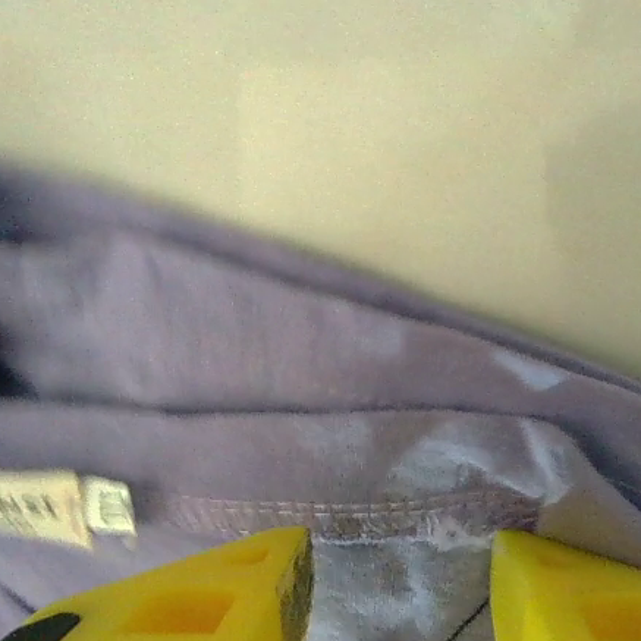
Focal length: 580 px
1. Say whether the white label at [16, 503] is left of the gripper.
yep
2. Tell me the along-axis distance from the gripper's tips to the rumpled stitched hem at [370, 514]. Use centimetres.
0.7
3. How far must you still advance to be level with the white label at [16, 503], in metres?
0.019
